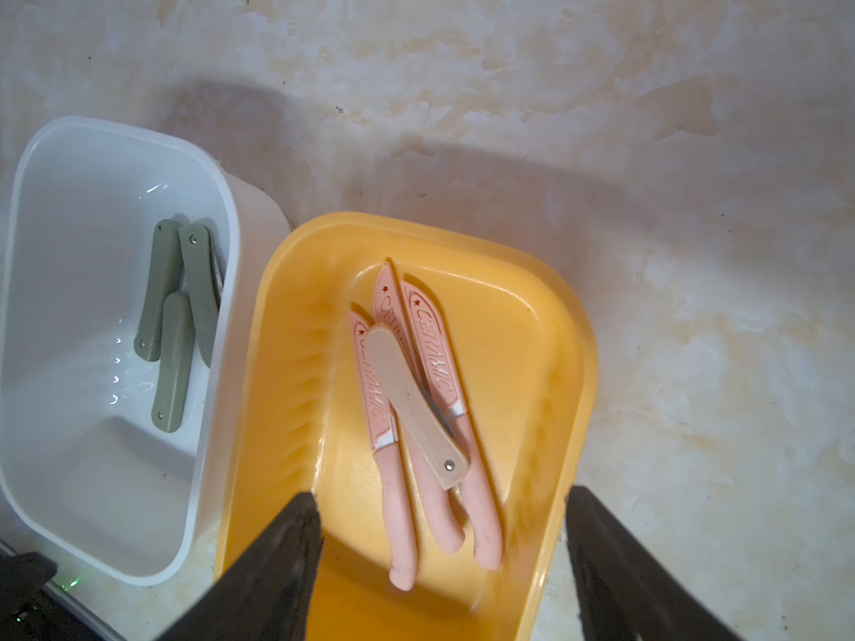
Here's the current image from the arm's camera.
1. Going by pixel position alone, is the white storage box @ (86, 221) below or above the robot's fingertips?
Above.
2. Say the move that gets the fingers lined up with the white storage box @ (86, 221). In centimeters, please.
24.7cm to the left and 3.1cm up.
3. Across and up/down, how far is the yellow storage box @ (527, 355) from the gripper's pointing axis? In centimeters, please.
5.4cm to the right and 2.8cm down.
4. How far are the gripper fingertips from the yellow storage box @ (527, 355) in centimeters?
~13.7cm.
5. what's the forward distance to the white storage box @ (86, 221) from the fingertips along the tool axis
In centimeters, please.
~18.9cm.
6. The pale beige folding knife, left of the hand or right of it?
Left.
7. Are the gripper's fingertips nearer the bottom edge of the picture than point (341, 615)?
No.
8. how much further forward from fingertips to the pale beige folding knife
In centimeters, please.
~12.1cm.
